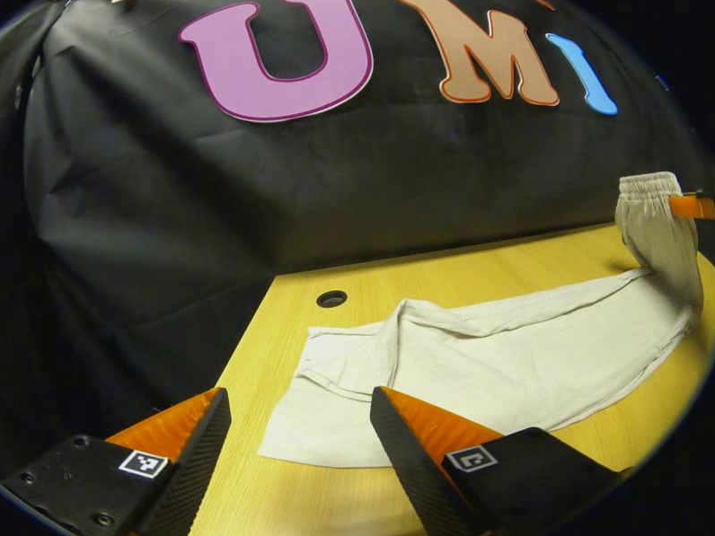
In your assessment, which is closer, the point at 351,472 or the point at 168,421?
the point at 168,421

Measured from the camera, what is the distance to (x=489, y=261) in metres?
0.48

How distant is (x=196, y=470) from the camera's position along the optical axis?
0.07m

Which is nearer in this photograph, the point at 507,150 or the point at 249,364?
the point at 249,364

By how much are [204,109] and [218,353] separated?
1.815ft

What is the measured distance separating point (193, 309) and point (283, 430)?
391mm

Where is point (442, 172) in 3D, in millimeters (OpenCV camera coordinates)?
(143, -171, 429)

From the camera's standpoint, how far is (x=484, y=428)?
0.10 m

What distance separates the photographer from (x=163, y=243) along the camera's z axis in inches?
16.75

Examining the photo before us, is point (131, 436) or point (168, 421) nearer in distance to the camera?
point (131, 436)

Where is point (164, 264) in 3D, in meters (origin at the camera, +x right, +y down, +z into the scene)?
(-0.351, -0.008, 0.443)

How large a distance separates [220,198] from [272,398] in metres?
0.36

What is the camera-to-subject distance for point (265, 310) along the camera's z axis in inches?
17.90

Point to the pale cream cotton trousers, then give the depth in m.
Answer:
[489, 363], 0.261 m

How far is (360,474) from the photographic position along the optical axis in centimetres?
16.8

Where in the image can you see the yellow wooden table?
(301, 515)

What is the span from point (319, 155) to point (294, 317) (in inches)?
11.08

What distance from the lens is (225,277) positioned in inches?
19.62

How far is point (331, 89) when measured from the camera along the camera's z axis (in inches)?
13.27
